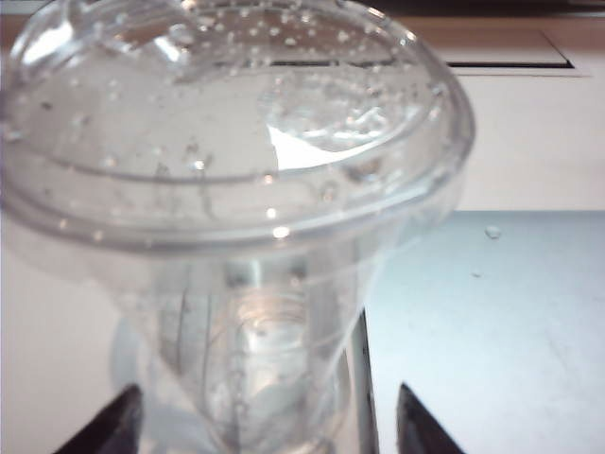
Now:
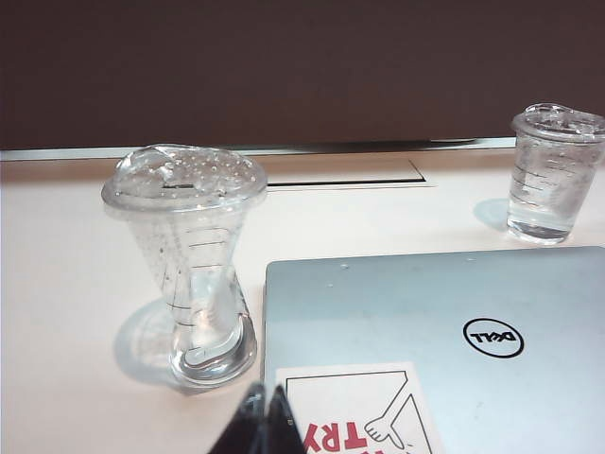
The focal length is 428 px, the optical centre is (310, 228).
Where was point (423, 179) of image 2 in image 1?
[570, 64]
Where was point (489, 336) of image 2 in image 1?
out of view
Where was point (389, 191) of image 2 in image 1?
[523, 83]
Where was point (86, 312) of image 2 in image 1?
[68, 286]
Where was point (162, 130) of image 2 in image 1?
out of view
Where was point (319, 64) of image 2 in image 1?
out of view
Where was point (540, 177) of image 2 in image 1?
out of view
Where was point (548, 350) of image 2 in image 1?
out of view
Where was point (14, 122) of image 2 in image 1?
out of view
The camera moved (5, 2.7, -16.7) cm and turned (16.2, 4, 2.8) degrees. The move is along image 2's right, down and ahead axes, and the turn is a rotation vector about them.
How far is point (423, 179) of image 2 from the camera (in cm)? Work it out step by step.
In image 1: (570, 64)
Lens distortion: small
With the camera's turn undone = (570, 64) rotated by (-16.2, -4, -2.8) degrees = (511, 185)
Shift in x = 511 - 423 = 88 px
Pixels from centre = 511 - 310 = 201 px
Depth = (focal length × move right - pixels from centre × move ahead) / shift = (428 × 5 - 201 × (-16.7)) / 88 = (2140 - (-3356.7)) / 88 = 5496.7 / 88 = 62.5 cm
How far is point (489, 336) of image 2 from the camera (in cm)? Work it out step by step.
In image 1: out of view, so can't triangulate
Depth ≈ 31.2 cm
